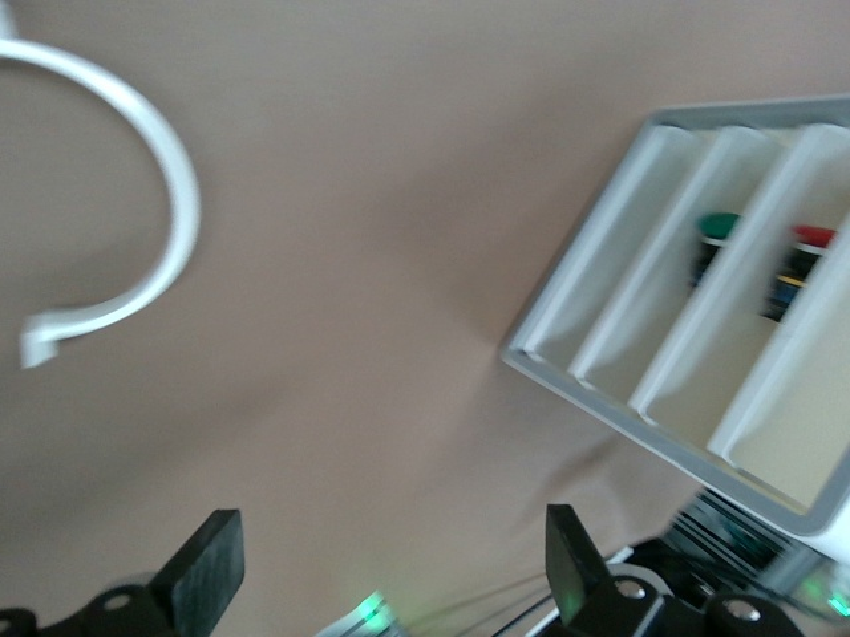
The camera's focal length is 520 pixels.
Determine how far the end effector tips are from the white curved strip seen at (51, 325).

27.0cm.

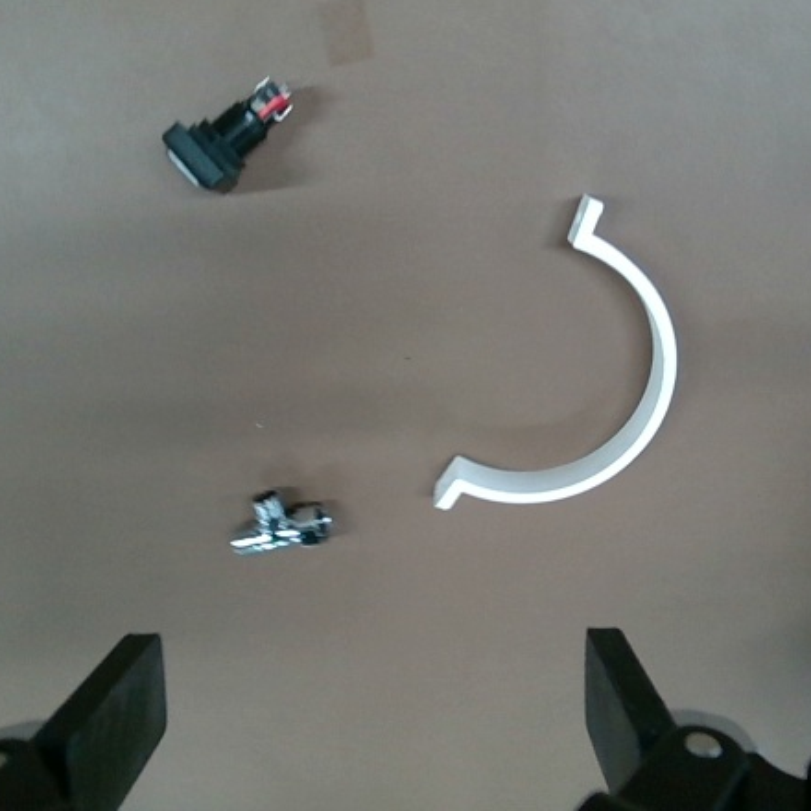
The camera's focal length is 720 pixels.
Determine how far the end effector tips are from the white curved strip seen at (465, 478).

25.4cm.

